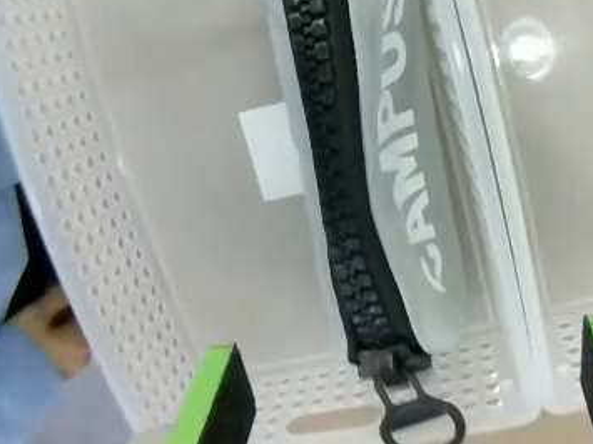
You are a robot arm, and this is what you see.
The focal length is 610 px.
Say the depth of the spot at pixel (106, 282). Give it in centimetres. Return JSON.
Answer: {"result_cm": 31.2}
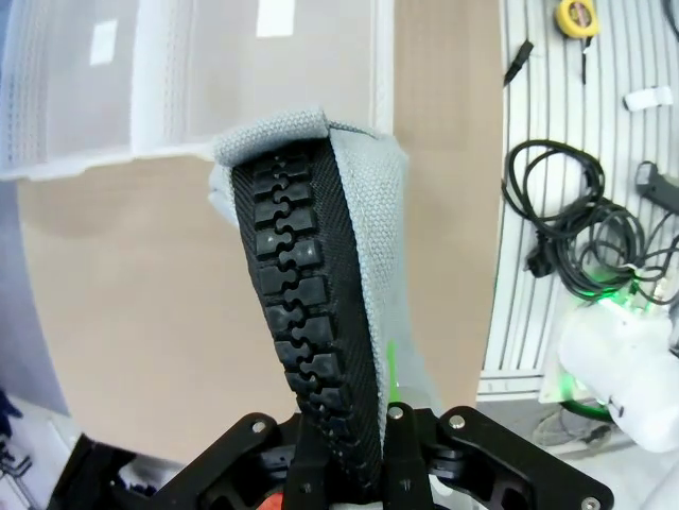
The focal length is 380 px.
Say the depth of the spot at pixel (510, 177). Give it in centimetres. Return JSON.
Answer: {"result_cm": 46.0}
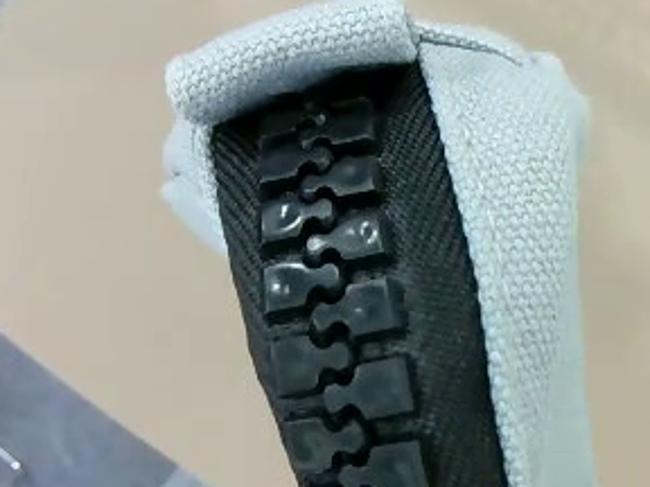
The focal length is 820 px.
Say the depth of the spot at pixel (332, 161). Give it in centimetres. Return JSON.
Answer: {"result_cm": 7.9}
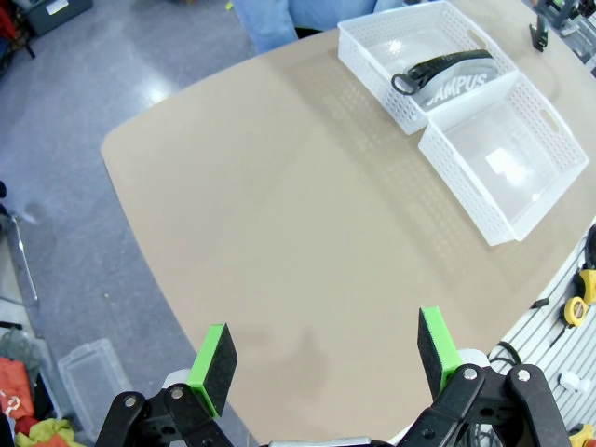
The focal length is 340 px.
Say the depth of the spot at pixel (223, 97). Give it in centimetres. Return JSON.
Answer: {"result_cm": 50.1}
